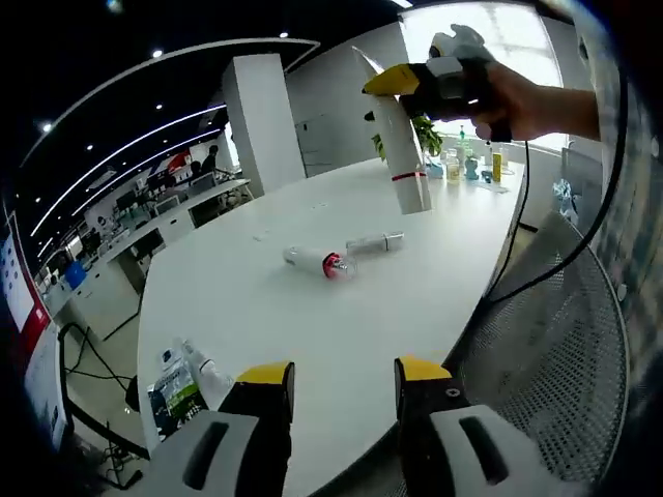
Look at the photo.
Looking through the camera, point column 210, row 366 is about 0.238 m away.
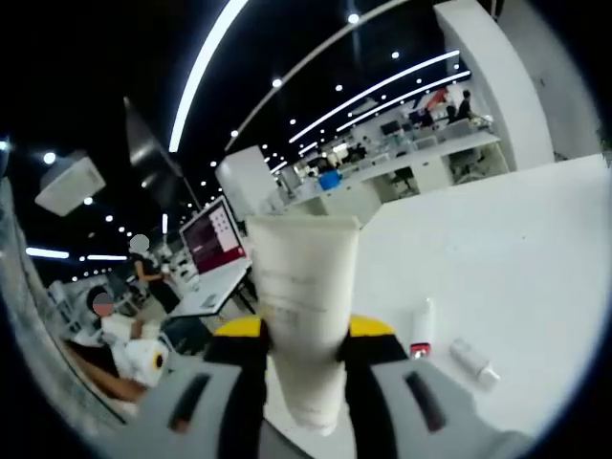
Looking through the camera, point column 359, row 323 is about 0.097 m away.
